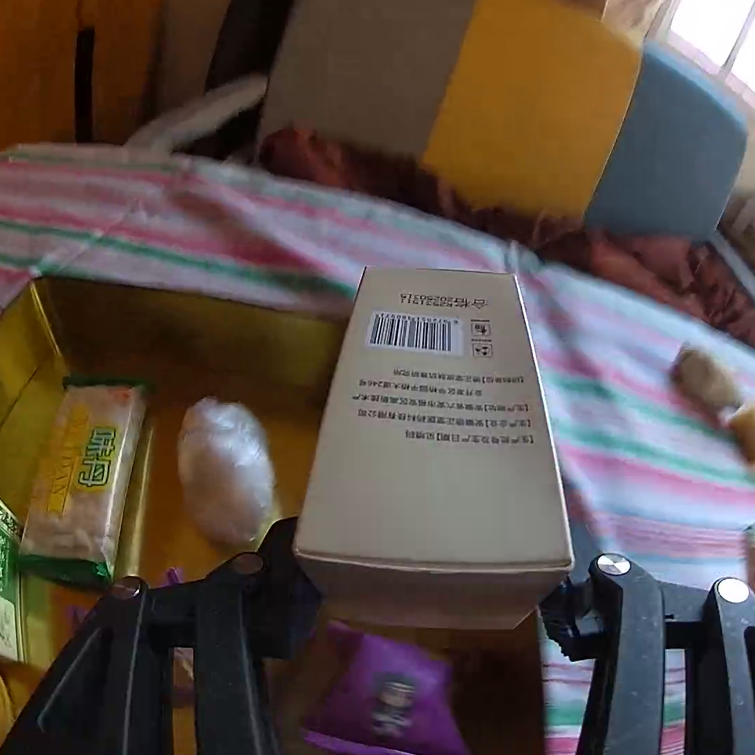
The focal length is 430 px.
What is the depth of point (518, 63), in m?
0.678
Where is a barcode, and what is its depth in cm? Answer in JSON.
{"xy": [415, 333], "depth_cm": 11.5}
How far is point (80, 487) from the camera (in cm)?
13.3
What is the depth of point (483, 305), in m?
0.125
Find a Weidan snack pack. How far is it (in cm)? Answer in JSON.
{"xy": [86, 473], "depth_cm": 13.7}
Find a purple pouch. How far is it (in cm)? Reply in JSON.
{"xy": [388, 694], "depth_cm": 10.8}
